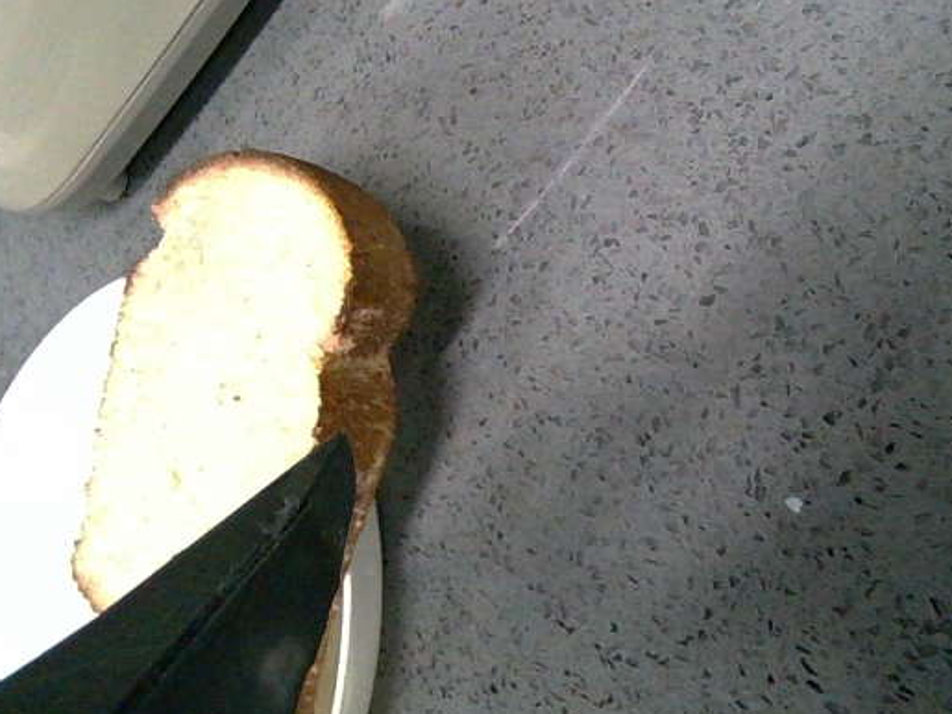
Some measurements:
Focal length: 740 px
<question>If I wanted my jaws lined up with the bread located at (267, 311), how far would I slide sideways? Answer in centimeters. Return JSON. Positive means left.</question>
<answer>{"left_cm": 7.9}</answer>
